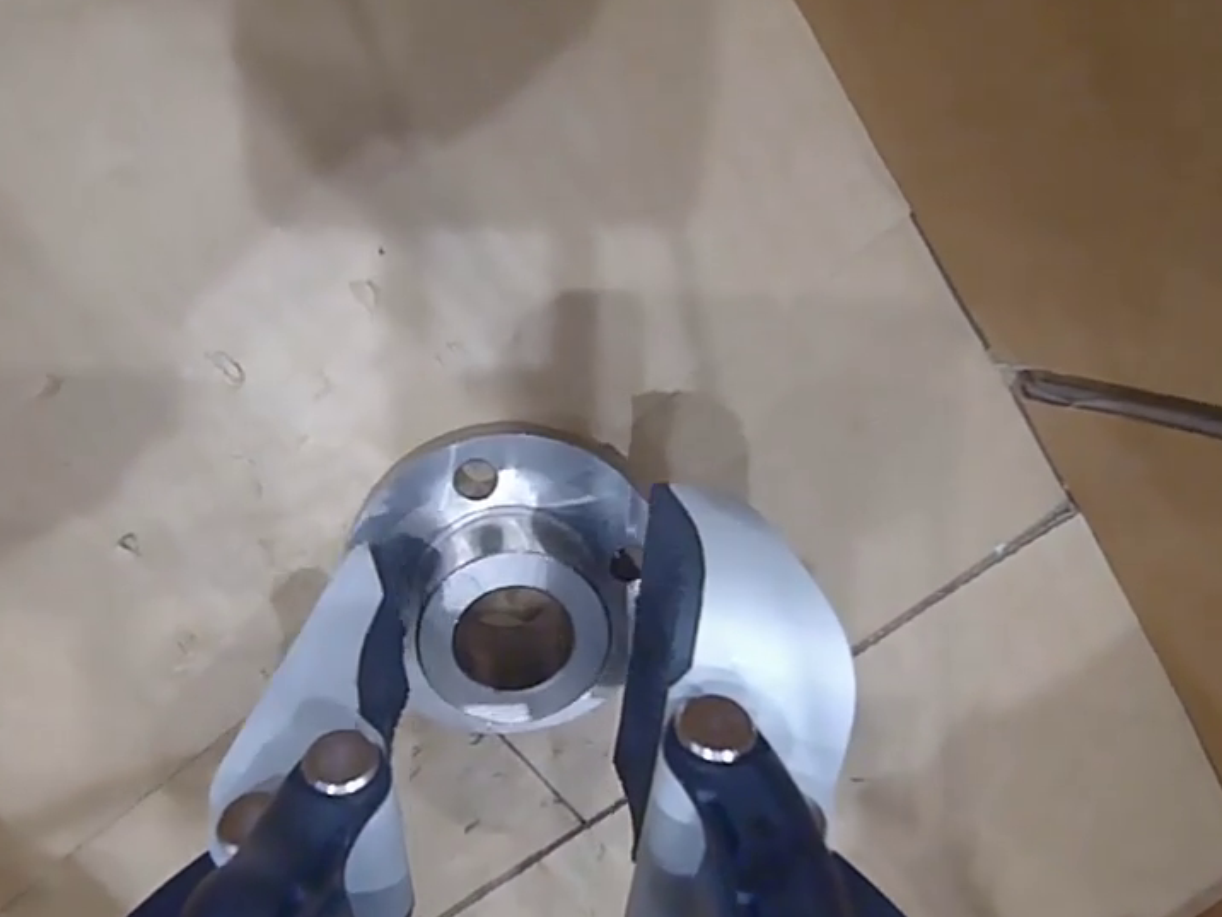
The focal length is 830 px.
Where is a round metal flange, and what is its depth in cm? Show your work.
Position in the image: (509, 538)
Endpoints: (465, 433), (571, 720)
Span in the image = √((571 - 465)² + (720 - 433)²) = 306 px
Real span ≈ 4.9 cm
Depth = focal length × real span / span in the image = 830 × 4.9 / 306 = 13.3 cm
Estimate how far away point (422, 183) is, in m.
0.13
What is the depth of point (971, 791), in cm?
17.5
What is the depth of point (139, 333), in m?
0.13
